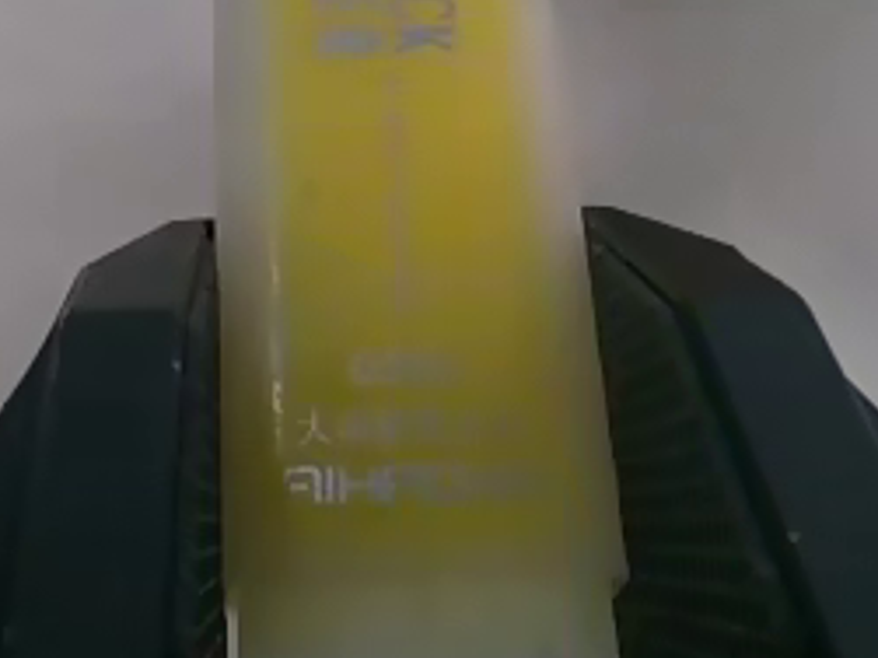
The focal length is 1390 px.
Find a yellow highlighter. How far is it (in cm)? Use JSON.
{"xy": [418, 495], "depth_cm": 8.0}
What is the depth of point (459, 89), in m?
0.093
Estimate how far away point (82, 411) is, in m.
0.071
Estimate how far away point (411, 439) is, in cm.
8.2
